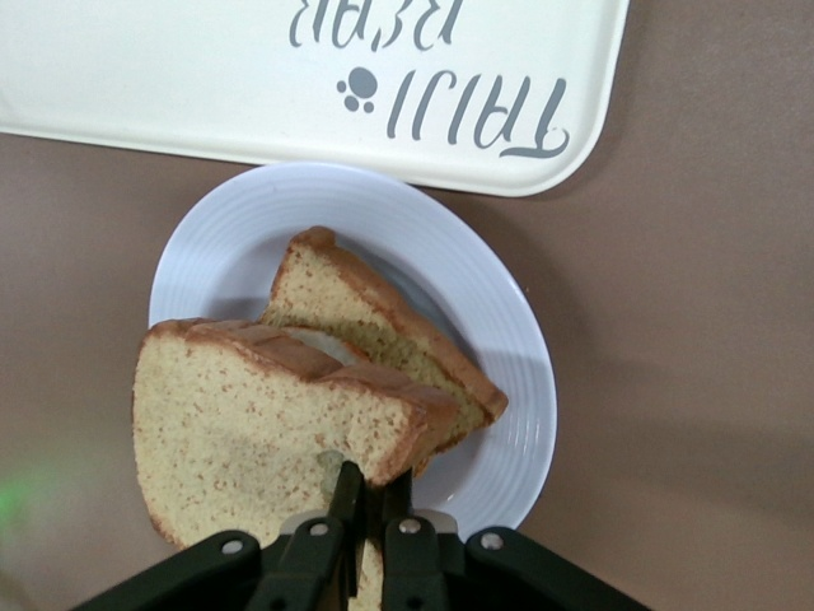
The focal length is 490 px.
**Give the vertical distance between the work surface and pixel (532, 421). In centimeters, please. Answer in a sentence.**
Relative to the work surface, the height of pixel (532, 421) is 3.2 cm.

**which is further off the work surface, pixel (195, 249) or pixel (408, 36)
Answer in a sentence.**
Of pixel (195, 249) and pixel (408, 36), pixel (195, 249) is higher.

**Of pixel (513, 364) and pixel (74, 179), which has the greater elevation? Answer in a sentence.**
The one that's higher is pixel (513, 364).

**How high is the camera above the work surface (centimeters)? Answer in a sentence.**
The camera is 22.3 cm above the work surface.

